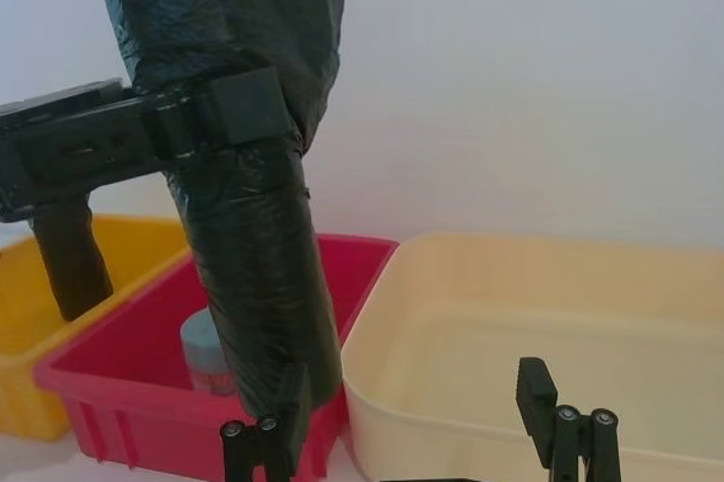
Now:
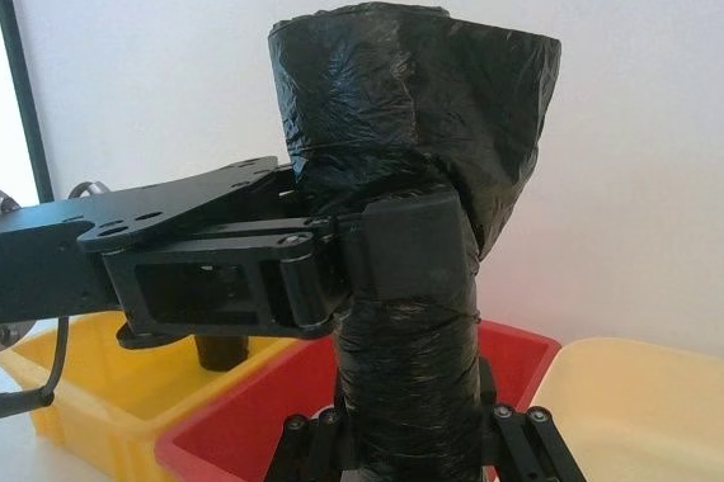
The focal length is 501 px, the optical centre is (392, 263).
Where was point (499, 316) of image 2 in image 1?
[350, 234]
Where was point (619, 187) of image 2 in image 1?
[431, 105]
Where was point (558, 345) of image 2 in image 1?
[396, 244]
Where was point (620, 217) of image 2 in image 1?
[436, 132]
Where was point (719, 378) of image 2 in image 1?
[519, 251]
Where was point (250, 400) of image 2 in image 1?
[122, 326]
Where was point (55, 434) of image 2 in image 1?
out of view
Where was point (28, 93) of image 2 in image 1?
out of view
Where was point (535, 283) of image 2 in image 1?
[376, 199]
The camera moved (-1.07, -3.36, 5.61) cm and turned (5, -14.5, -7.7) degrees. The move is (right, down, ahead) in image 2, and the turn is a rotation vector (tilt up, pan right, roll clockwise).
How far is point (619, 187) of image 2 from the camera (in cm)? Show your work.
Match in image 1: (431, 105)
Lens distortion: small
Corrected for the turn = (431, 105) rotated by (-5, 14.5, 7.7) degrees = (580, 160)
Disparity in x = 580 - 619 = -39 px
Pixels from centre = 580 - 392 = 188 px
Depth = (focal length · move right - pixels from centre · move ahead) / disparity = (501 · (-1.07) - 188 · 5.61) / (-39) = (-536.07 - 1054.68) / (-39) = -1590.75 / (-39) = 40.8 cm
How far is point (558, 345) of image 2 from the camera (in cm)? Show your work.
Match in image 1: (396, 244)
Lens distortion: small
Corrected for the turn = (396, 244) rotated by (-5, 14.5, 7.7) degrees = (525, 297)
Disparity in y = 297 - 345 = -48 px
Pixels from centre = 297 - 263 = 34 px
Depth = (focal length · move down - pixels from centre · move ahead) / disparity = (501 · (-3.36) - 34 · 5.61) / (-48) = (-1683.36 - 190.74) / (-48) = -1874.1 / (-48) = 39.0 cm
